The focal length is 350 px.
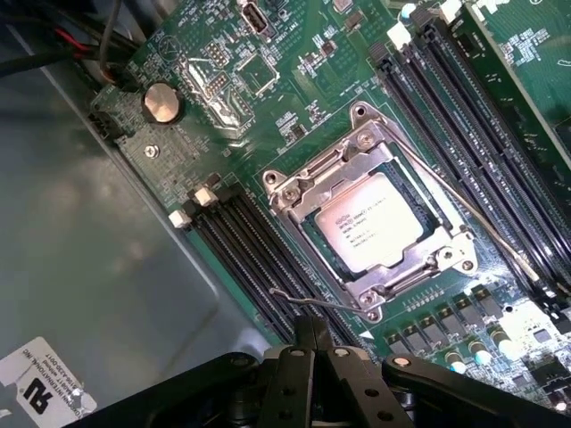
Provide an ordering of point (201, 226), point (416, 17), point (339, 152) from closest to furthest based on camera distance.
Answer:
1. point (416, 17)
2. point (339, 152)
3. point (201, 226)

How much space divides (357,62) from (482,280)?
0.13 metres

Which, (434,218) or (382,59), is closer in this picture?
(382,59)

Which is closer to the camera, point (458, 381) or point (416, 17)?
point (458, 381)

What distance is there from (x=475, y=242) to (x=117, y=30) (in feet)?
0.75

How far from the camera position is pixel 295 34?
0.17m

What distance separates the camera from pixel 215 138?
0.624 feet

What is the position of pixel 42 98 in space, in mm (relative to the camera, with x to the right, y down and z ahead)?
(-126, -62, 180)

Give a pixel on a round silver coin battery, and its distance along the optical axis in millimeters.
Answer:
(163, 102), 186 millimeters

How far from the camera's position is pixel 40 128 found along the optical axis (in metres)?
0.17

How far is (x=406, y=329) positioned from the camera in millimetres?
194

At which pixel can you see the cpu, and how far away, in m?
[373,221], 0.176 m

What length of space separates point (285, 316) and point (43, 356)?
0.407ft

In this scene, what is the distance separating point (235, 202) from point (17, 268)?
0.10 metres

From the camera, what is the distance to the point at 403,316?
0.19m

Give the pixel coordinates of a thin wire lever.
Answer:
(307, 301)

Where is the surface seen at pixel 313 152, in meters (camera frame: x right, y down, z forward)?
(0.015, -0.034, 0.181)

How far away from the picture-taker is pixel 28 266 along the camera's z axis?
0.12 metres

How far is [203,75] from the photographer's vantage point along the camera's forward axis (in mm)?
182

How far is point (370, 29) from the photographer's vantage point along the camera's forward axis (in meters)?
0.16
